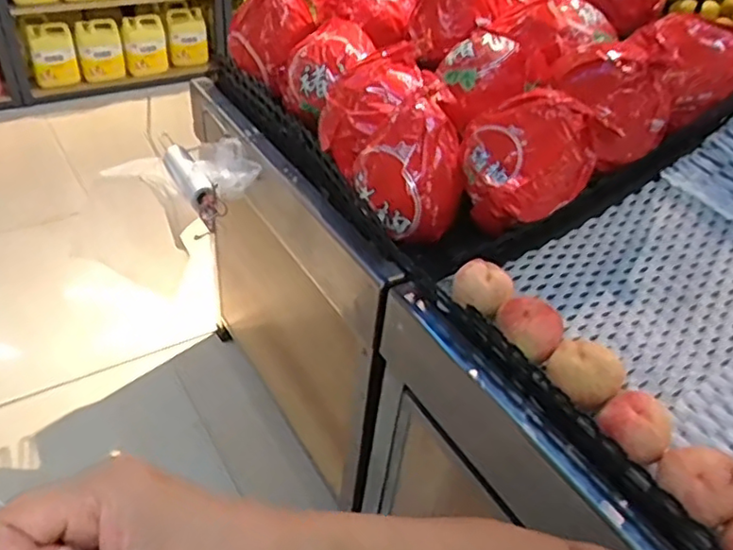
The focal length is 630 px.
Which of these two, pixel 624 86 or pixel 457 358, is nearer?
pixel 457 358

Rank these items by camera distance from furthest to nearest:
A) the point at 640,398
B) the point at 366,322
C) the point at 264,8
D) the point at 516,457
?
1. the point at 264,8
2. the point at 366,322
3. the point at 516,457
4. the point at 640,398

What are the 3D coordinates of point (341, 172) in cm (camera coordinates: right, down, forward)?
(-4.4, -17.9, 109.9)

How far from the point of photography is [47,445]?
1.693m

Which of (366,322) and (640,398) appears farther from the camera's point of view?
(366,322)

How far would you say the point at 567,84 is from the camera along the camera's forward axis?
3.258ft

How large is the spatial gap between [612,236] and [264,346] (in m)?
0.952

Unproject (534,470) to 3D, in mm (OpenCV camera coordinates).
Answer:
(209, 243, 785)

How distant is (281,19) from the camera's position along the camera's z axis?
1.323 meters

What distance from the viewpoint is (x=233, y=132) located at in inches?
52.53

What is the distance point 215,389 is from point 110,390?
302mm

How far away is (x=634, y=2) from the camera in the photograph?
126.0cm

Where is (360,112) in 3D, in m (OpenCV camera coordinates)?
(-0.010, -0.271, 1.049)

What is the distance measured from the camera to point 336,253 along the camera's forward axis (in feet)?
3.529

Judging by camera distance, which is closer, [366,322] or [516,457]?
[516,457]

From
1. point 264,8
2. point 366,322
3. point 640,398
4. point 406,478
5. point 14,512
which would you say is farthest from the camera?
point 264,8

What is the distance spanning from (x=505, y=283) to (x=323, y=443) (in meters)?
0.782

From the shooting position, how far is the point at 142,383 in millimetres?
1906

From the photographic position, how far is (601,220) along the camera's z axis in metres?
1.024

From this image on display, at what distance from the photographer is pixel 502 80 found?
1089mm

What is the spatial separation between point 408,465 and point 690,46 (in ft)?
2.948

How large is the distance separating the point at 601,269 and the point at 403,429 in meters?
0.430

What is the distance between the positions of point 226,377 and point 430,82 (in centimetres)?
120.8
